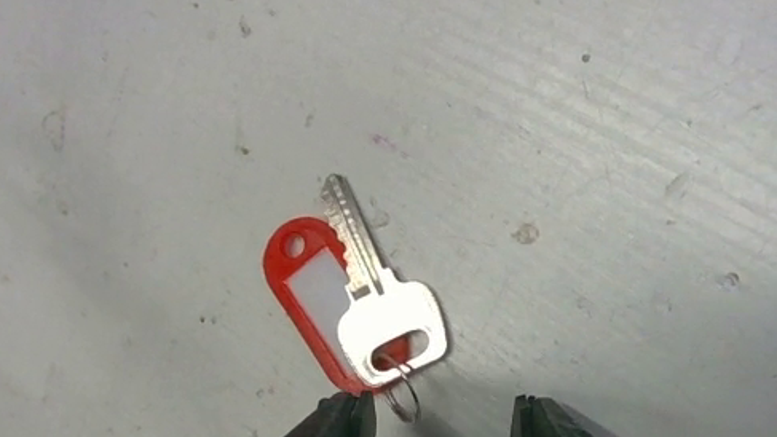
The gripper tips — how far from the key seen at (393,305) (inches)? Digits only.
1.1

